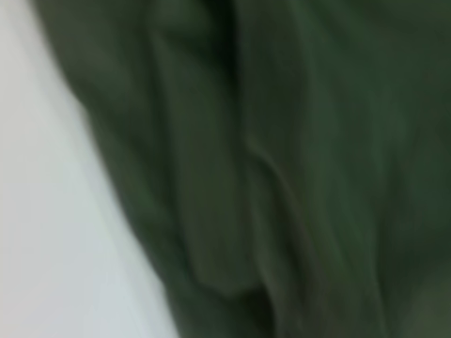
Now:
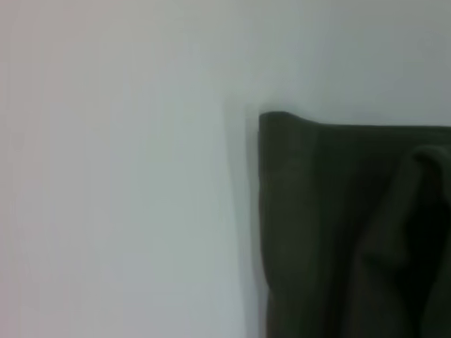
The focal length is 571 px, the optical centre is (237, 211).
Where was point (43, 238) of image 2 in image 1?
out of view
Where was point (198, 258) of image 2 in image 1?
out of view
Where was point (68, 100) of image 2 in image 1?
out of view
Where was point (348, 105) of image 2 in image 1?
out of view
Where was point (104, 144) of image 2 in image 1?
out of view
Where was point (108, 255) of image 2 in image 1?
out of view
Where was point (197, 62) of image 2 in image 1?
out of view
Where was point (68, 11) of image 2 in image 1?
out of view
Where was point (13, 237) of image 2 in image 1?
out of view
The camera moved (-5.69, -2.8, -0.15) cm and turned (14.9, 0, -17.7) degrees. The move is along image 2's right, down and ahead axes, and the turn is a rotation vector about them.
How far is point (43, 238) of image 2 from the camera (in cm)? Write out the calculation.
In image 1: out of view, so can't triangulate
Estimated depth: about 17.2 cm
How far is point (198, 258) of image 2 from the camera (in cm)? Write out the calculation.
In image 1: out of view, so can't triangulate
Estimated depth: about 19.1 cm
